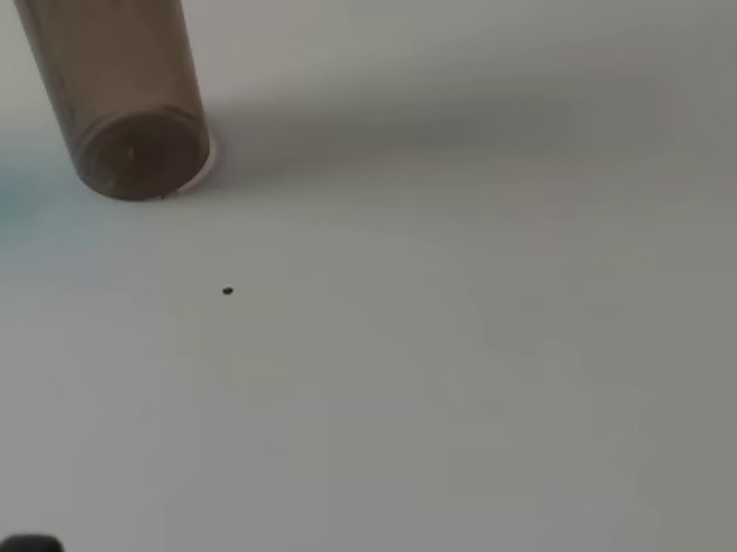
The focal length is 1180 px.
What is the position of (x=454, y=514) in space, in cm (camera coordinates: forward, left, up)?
(40.4, -3.0, -8.2)

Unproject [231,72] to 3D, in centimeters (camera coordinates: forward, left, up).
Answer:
(56.8, 6.5, 9.7)

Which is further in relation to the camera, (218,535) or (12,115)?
(12,115)

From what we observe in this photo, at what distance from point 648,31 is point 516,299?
0.609 ft

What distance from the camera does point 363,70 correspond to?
56.4 cm

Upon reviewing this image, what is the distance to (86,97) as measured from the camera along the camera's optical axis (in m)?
0.460

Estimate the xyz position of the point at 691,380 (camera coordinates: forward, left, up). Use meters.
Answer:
(0.437, -0.120, -0.039)

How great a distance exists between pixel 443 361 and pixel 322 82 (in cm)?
17.5

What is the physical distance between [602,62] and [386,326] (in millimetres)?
189

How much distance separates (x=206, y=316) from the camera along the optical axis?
46.6 centimetres

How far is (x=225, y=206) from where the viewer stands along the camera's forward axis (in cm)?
50.5

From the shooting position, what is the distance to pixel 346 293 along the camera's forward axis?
471 millimetres

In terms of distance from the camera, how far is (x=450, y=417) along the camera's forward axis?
0.430 m

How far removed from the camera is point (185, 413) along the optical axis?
0.436m

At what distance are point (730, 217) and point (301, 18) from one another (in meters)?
0.237

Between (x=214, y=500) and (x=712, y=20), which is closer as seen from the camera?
(x=214, y=500)

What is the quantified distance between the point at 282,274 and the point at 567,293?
0.115 m

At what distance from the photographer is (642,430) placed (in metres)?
0.423

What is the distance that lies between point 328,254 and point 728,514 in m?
0.186

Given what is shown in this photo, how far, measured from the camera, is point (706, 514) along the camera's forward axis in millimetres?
400

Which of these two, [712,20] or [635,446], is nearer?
[635,446]
